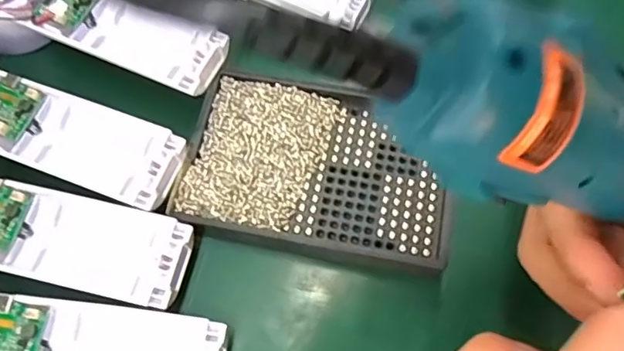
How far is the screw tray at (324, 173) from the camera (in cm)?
28.1
